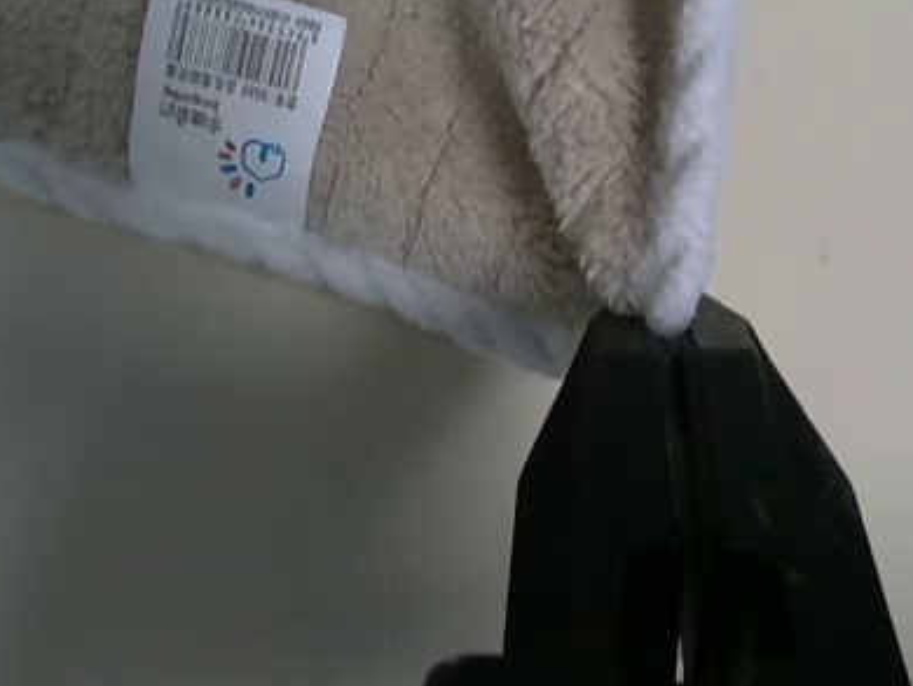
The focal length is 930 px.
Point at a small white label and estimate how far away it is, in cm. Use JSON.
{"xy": [235, 78], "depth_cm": 11.9}
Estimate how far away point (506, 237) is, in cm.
12.1
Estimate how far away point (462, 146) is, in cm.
12.2
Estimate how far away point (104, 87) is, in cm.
11.7
